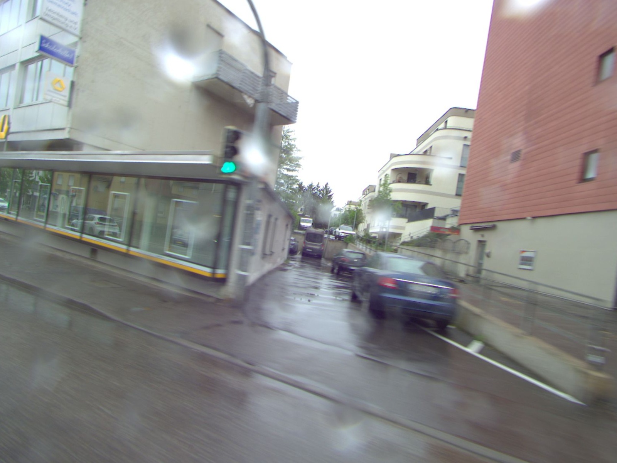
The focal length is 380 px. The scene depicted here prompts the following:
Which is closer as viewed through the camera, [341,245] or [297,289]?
[297,289]

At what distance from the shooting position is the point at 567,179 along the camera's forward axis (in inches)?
640

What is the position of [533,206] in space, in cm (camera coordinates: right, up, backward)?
(1050, 111, -1836)

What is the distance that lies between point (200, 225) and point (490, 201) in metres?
18.9

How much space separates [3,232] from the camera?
15257 millimetres

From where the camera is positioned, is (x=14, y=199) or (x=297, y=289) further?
(x=14, y=199)

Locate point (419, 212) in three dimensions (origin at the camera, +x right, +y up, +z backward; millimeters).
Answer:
(12834, 2089, -44898)

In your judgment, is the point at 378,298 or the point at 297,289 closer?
the point at 378,298

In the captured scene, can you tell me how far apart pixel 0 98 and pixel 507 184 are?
25598 mm

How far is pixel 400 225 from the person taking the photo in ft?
139

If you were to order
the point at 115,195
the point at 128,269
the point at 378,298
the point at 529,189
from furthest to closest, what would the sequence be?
the point at 529,189
the point at 115,195
the point at 128,269
the point at 378,298

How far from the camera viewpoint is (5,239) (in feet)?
45.4

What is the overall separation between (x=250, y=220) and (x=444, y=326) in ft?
14.9

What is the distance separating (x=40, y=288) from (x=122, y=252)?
103 inches

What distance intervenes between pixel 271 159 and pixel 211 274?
13.2 metres

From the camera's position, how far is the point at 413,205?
45017 millimetres

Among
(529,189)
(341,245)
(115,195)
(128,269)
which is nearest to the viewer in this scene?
(128,269)

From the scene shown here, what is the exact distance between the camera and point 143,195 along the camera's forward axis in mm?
11321

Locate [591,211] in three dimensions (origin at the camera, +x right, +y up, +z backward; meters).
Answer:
(10.40, 0.70, -14.53)

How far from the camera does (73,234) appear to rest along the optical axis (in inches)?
432

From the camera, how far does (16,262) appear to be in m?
9.65

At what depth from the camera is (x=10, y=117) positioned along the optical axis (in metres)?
15.1

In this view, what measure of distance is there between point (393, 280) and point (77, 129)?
10916 millimetres
